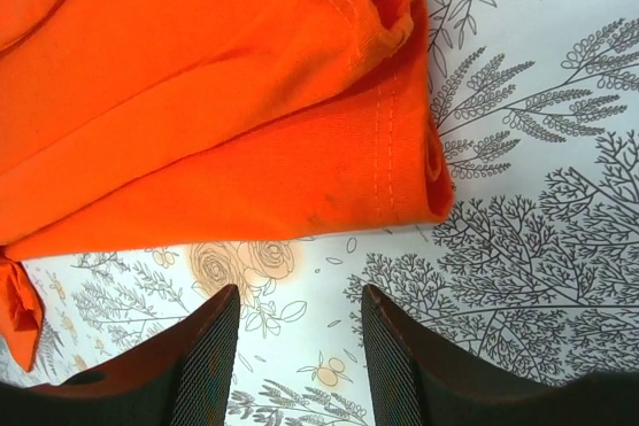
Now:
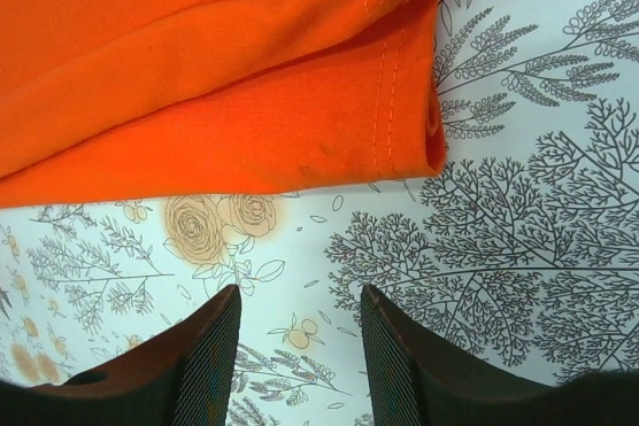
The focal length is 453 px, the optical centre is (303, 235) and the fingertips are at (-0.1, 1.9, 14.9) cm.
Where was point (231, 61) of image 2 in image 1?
[232, 116]
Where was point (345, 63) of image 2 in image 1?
[343, 113]
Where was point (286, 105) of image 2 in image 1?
[291, 154]
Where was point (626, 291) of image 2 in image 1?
out of view
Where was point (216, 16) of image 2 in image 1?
[215, 75]
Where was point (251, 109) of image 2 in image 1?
[258, 159]
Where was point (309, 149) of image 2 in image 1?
[316, 197]
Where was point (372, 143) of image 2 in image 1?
[374, 188]
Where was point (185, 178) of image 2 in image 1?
[204, 226]
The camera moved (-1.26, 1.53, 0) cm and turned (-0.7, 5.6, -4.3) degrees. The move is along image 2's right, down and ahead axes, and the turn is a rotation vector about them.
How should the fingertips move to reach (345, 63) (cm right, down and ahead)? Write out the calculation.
Same point in image 1: (343, 113)
Lens distortion: small
Corrected for the turn = (343, 113) rotated by (0.7, -5.6, 4.3) degrees = (308, 109)
Disparity in y = 109 − 63 = 46 px
Pixels from centre = 109 − 235 = -126 px
Depth = (focal length × move down − pixels from centre × move ahead) ÷ disparity = (453 × 1.53 − (-126) × 0) ÷ 46 = (693.09 − 0) ÷ 46 = 693.09 ÷ 46 = 15.1 cm
Right of the camera = (x − centre x) × depth ÷ focal length = (345 − 303) × 15.1 ÷ 453 = 1.4 cm
Down from the camera = (y − centre y) × depth ÷ focal length = (63 − 235) × 15.1 ÷ 453 = -5.7 cm
From the fingertips = (right, down, depth) − fingertips = (1.4, -5.7, 15.1) − (-0.1, 1.9, 14.9) = (1.5, -7.6, 0.2) cm
Between the fingers? no
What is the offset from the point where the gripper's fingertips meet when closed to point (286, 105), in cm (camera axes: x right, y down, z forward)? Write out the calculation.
Same point in image 1: (291, 154)
Lens distortion: small
Corrected for the turn = (291, 154) rotated by (0.7, -5.6, 4.3) degrees = (253, 145)
Disparity in y = 145 − 105 = 40 px
Pixels from centre = 145 − 235 = -90 px
Depth = (focal length × move down − pixels from centre × move ahead) ÷ disparity = (453 × 1.53 − (-90) × 0) ÷ 40 = (693.09 − 0) ÷ 40 = 693.09 ÷ 40 = 17.3 cm
Right of the camera = (x − centre x) × depth ÷ focal length = (286 − 303) × 17.3 ÷ 453 = -0.6 cm
Down from the camera = (y − centre y) × depth ÷ focal length = (105 − 235) × 17.3 ÷ 453 = -5.0 cm
From the fingertips = (right, down, depth) − fingertips = (-0.6, -5.0, 17.3) − (-0.1, 1.9, 14.9) = (-0.5, -6.9, 2.4) cm
Between the fingers? no
